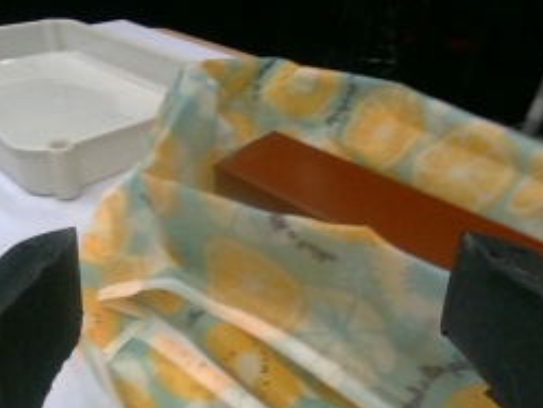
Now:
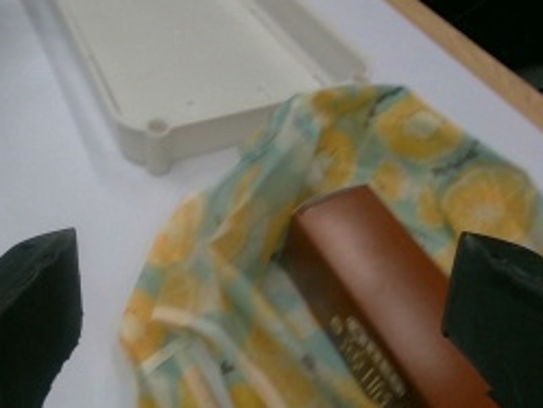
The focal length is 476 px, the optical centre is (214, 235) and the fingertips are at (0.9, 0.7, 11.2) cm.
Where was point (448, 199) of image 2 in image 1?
[348, 136]
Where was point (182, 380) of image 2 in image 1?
[149, 350]
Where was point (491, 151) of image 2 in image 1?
[367, 78]
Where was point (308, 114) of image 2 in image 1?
[201, 74]
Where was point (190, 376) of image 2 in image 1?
[157, 343]
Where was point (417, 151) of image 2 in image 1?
[307, 107]
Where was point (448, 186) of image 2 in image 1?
[343, 127]
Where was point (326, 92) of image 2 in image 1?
[211, 61]
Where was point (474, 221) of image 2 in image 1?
[376, 142]
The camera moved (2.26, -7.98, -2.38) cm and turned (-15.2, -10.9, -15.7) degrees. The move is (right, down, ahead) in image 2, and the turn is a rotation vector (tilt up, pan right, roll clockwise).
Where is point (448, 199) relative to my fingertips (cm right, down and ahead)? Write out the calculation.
Match in image 1: (348, 136)
Lens distortion: small
Corrected for the turn = (348, 136) rotated by (15.2, 10.9, 15.7) degrees = (516, 42)
Shift in y = 42 - 199 = -157 px
Pixels from centre = 42 - 235 = -193 px
Depth = (focal length * move down - pixels from centre * move ahead) / shift = (476 * (-7.98) - (-193) * (-2.38)) / (-157) = (-3798.48 - 459.34) / (-157) = -4257.82 / (-157) = 27.1 cm
Right of the camera = (x - centre x) * depth / focal length = (448 - 214) * 27.1 / 476 = 13.3 cm
Down from the camera = (y - centre y) * depth / focal length = (199 - 235) * 27.1 / 476 = -2.0 cm
Offset = (right, down, depth) - fingertips = (13.3, -2.0, 27.1) - (0.9, 0.7, 11.2) = (12.4, -2.7, 15.9) cm
Would closing now pinch that exact spot? no
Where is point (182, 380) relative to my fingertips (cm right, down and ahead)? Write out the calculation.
Match in image 1: (149, 350)
Lens distortion: small
Corrected for the turn = (149, 350) rotated by (15.2, 10.9, 15.7) degrees = (229, 213)
Shift in y = 213 - 380 = -167 px
Pixels from centre = 213 - 235 = -22 px
Depth = (focal length * move down - pixels from centre * move ahead) / shift = (476 * (-7.98) - (-22) * (-2.38)) / (-167) = (-3798.48 - 52.36) / (-167) = -3850.84 / (-167) = 23.1 cm
Right of the camera = (x - centre x) * depth / focal length = (182 - 214) * 23.1 / 476 = -1.6 cm
Down from the camera = (y - centre y) * depth / focal length = (380 - 235) * 23.1 / 476 = 7.0 cm
Offset = (right, down, depth) - fingertips = (-1.6, 7.0, 23.1) - (0.9, 0.7, 11.2) = (-2.5, 6.3, 11.9) cm
Would closing now pinch that exact spot? no
